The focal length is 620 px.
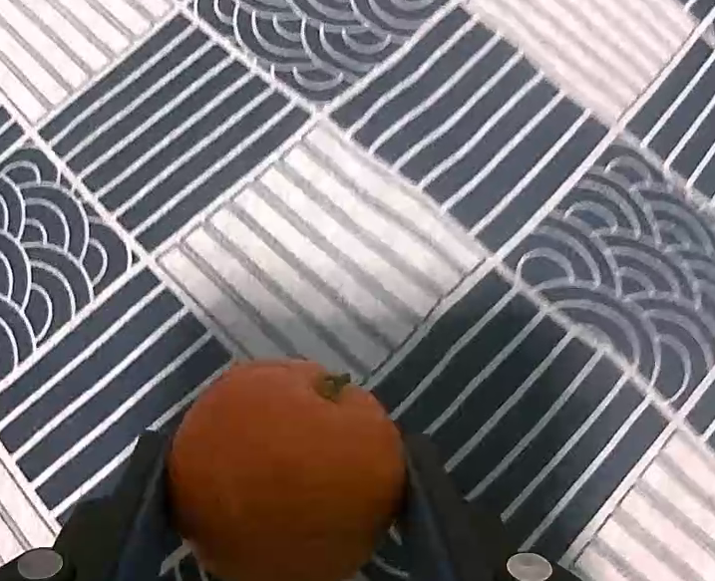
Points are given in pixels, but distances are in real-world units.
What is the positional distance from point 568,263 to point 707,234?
0.055 metres

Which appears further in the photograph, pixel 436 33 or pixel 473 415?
pixel 436 33

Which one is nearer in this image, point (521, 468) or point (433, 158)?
point (521, 468)

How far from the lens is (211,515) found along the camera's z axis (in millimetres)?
96

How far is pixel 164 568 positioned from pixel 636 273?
162mm

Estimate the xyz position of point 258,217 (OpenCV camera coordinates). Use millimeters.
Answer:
(-30, -23, 189)

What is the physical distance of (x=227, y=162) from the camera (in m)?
0.195

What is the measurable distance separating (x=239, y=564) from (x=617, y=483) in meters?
0.108

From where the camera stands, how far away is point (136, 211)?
189mm

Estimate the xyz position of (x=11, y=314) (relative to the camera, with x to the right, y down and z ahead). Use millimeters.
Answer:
(-109, 7, 174)

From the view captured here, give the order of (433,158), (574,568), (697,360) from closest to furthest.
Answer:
(574,568) → (697,360) → (433,158)

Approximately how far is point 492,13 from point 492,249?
95mm

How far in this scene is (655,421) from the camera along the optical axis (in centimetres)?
16.0

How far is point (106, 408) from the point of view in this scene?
16.4 cm

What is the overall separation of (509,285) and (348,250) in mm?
49

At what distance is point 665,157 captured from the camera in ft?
0.642

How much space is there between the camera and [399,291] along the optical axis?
17.9 centimetres

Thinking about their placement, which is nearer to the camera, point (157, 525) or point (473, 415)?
point (157, 525)

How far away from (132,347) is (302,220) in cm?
6.4

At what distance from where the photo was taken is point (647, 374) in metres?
0.165

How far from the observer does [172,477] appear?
0.333ft

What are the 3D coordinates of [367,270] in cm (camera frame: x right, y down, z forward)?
(0.3, -0.6, 18.2)

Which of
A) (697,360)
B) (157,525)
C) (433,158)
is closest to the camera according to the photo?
(157,525)
